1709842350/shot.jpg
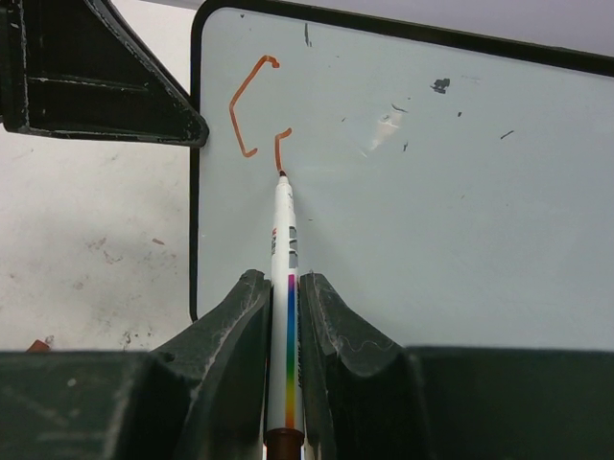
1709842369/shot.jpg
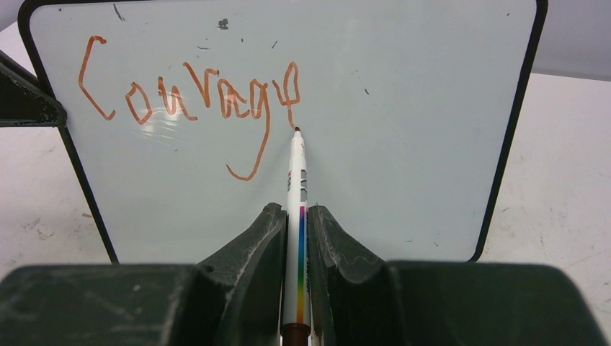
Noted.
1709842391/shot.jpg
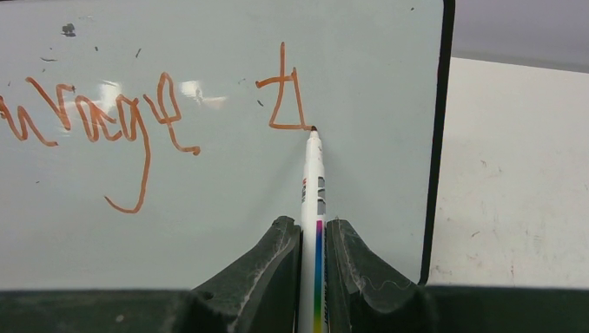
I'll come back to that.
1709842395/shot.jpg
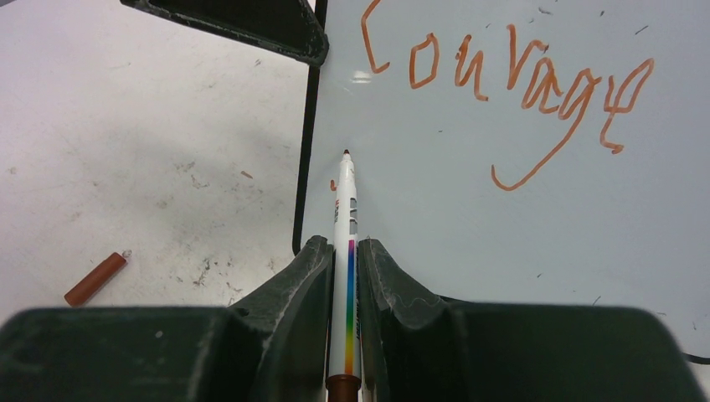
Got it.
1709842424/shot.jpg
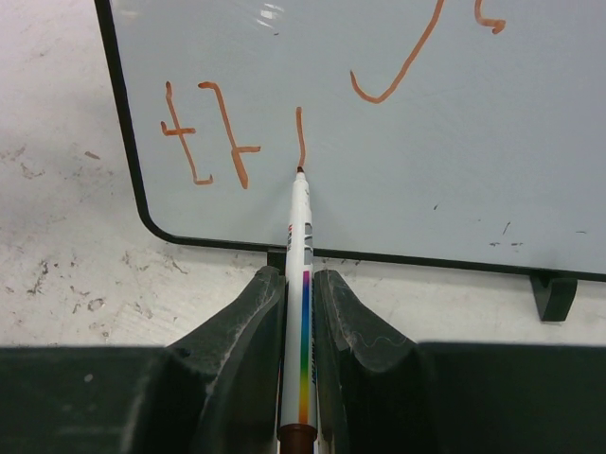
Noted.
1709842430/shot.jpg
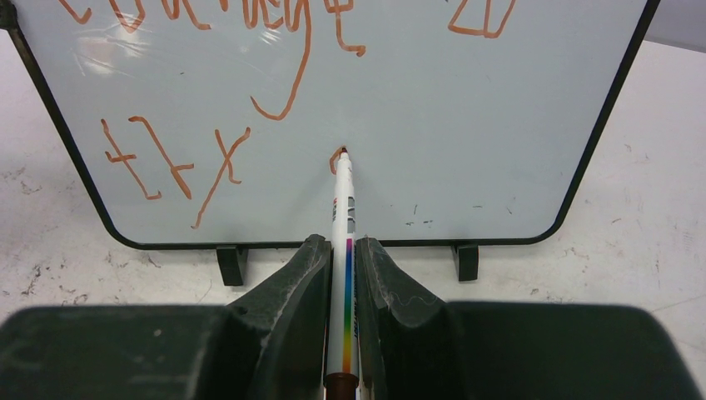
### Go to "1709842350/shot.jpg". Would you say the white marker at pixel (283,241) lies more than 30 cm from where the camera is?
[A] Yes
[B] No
B

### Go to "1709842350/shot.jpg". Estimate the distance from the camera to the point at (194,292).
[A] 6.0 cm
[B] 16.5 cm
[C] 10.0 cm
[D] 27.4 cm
D

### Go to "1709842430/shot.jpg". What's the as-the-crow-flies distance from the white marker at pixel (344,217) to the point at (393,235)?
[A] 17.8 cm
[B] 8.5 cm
B

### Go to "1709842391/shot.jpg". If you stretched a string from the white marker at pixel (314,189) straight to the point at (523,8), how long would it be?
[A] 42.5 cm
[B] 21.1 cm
A

